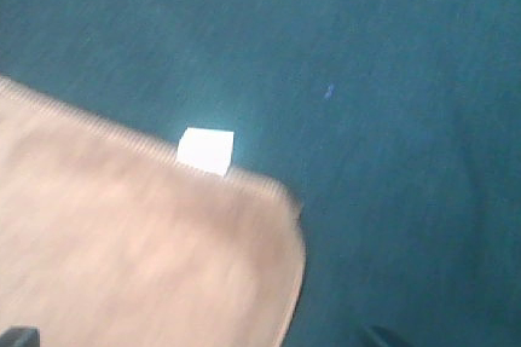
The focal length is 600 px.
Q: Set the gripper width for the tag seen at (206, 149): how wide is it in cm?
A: 2.9 cm
